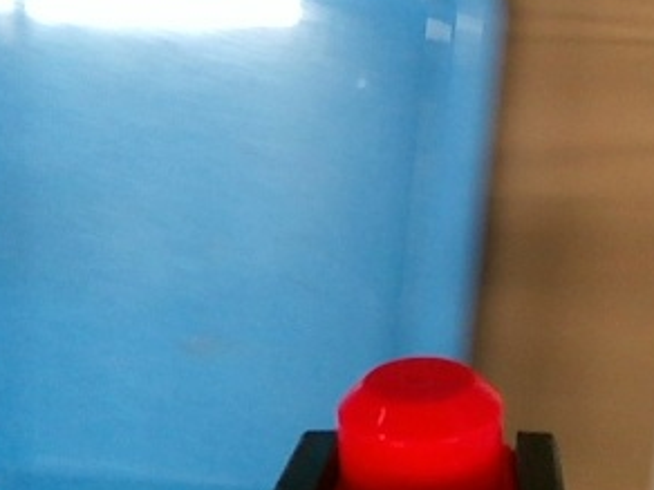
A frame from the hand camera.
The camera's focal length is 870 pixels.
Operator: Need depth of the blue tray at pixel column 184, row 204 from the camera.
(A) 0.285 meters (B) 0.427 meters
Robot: B
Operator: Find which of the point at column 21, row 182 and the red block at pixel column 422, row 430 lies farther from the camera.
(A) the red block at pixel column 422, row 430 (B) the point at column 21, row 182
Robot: B
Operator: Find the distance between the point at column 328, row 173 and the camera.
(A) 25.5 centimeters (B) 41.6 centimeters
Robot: B
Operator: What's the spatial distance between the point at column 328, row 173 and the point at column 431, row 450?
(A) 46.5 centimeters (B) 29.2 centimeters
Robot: B
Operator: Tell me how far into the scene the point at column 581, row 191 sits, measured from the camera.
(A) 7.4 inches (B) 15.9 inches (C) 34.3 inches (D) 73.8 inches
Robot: B
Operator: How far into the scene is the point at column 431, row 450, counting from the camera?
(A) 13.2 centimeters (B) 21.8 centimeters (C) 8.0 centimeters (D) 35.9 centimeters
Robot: A
